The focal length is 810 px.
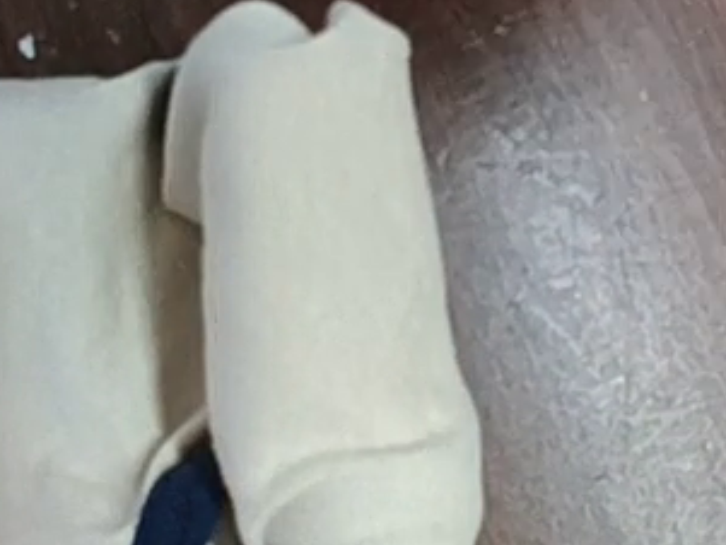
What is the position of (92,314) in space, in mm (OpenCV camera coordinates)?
(-30, 5, 86)

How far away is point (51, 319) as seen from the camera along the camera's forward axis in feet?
0.28

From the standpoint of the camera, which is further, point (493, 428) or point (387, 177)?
point (493, 428)

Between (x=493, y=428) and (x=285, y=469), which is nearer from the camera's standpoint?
(x=285, y=469)

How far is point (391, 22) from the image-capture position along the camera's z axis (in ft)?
0.37

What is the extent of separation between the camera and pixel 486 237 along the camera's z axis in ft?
0.36

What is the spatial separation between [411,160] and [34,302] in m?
0.04

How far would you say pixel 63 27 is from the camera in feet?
0.35

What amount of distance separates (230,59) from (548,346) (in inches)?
2.33

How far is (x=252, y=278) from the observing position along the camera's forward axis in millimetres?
76

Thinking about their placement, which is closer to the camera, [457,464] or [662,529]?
[457,464]

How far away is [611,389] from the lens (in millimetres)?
111

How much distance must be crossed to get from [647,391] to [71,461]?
7.7cm

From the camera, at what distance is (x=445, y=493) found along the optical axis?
8.1 centimetres

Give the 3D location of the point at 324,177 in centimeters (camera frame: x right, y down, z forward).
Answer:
(-0.4, -0.9, 7.9)

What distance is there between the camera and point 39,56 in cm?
10.6

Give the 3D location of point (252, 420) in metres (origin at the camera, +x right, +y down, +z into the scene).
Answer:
(-0.011, 0.014, 0.076)

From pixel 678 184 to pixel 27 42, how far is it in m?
0.10

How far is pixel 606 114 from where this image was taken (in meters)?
0.11

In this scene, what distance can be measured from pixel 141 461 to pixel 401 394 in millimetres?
31
